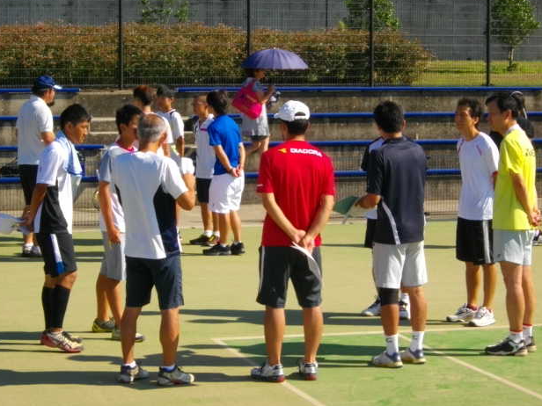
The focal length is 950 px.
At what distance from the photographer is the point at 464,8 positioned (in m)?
19.0

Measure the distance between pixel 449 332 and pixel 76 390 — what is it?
126 inches

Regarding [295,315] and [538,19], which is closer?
[295,315]

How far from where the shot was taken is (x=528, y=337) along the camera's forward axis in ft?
23.8

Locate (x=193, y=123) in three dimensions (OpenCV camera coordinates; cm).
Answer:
(-123, -125, 1502)

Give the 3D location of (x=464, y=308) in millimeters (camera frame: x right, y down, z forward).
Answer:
(1677, 921, 8275)

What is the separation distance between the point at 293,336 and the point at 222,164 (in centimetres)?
400

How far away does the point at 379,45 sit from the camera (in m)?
18.5

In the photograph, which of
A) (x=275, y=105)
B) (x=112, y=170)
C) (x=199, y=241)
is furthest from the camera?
(x=275, y=105)

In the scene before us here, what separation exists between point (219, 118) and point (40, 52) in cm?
705

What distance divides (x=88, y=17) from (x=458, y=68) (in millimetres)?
7320

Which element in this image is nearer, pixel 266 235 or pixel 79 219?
pixel 266 235

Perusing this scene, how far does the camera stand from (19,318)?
8.27 m

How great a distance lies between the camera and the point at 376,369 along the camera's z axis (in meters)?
6.79

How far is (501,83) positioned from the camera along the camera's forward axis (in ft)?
62.3

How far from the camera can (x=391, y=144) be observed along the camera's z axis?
6.80 meters

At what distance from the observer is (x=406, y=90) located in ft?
57.9

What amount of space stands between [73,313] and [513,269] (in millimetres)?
3853

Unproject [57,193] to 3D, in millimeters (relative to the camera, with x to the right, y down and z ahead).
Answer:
(-1623, -70, 7243)

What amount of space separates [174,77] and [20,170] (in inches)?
284

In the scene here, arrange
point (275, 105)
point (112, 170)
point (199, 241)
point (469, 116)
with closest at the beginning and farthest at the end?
point (112, 170)
point (469, 116)
point (199, 241)
point (275, 105)

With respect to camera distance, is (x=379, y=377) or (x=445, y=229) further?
(x=445, y=229)

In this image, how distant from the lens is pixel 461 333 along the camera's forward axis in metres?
7.85
